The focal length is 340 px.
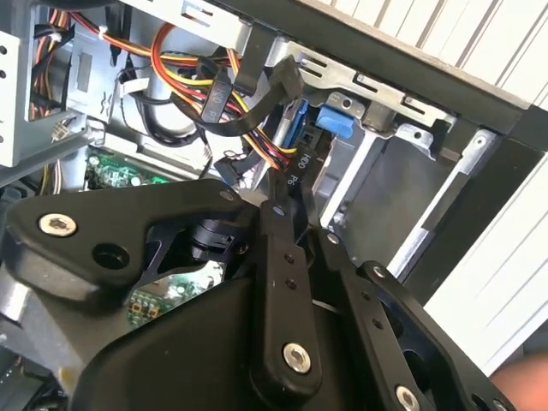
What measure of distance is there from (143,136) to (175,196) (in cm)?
24.3

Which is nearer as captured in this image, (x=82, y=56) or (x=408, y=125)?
(x=408, y=125)

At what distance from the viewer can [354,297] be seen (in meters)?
0.089

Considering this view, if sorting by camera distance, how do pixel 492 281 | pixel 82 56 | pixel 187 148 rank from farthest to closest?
pixel 492 281
pixel 187 148
pixel 82 56

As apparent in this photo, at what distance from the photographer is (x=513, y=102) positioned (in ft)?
0.432

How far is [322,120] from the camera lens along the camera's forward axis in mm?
149

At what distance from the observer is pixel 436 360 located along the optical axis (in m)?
0.088

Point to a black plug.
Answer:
(295, 168)

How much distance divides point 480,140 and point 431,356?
0.099m

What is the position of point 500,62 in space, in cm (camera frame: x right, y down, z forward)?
(19.1, -12.0, 28.2)

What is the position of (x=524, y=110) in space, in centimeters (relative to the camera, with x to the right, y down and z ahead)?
(10.0, -3.7, 13.3)

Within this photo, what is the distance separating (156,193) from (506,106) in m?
0.135

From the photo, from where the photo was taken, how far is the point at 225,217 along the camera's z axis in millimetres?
110

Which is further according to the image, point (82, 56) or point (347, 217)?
point (347, 217)

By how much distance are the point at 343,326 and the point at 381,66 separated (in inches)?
3.87

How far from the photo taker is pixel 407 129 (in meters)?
0.152

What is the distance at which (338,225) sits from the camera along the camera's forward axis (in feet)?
1.102

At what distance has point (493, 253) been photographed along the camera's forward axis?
0.364 meters
